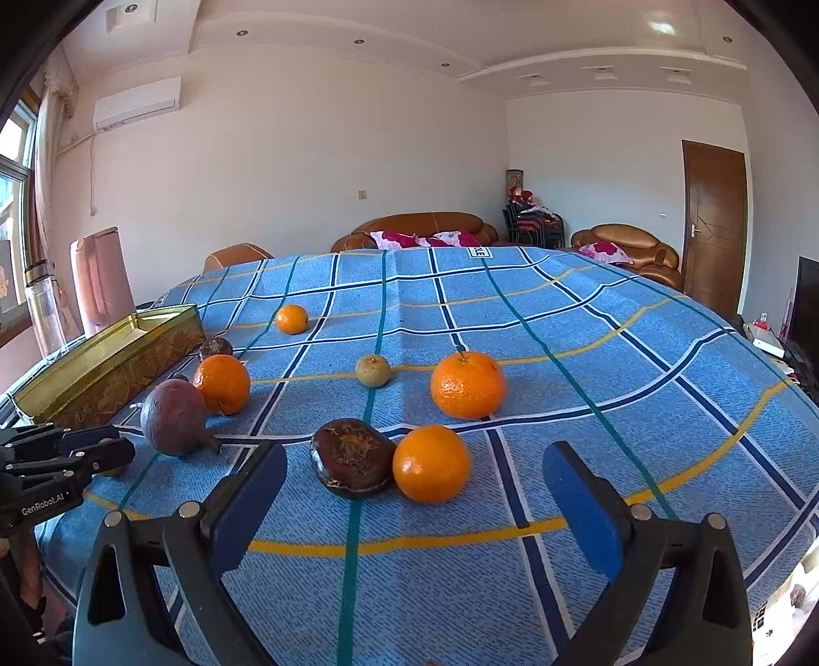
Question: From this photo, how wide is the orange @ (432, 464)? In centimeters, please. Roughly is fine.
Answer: ~4 cm.

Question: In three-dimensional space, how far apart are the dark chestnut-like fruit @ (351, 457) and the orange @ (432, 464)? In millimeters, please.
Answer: ~37 mm.

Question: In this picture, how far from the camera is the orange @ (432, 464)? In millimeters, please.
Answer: ~128 mm.

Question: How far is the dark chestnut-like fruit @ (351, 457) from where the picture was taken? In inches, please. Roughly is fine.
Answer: ~5 in.

